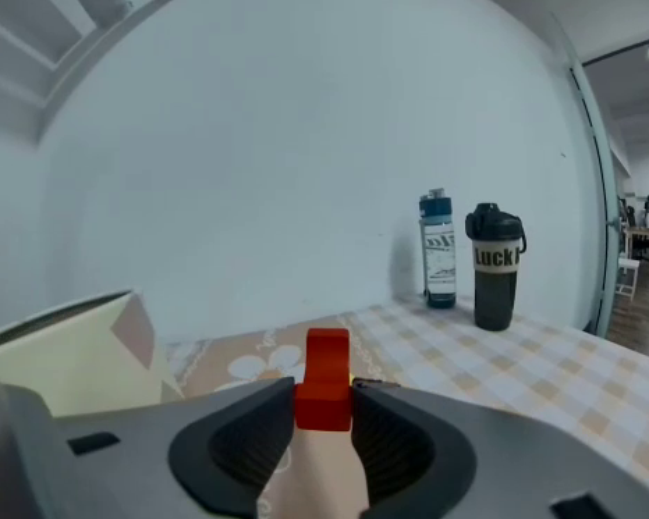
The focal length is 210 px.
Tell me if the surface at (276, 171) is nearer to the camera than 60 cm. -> yep
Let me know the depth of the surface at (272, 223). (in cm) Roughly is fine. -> 48 cm
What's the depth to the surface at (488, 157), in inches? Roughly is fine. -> 23 in
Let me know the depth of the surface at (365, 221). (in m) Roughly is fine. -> 0.52 m
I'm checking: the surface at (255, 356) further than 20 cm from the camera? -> yep
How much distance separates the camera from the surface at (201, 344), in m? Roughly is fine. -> 0.43 m
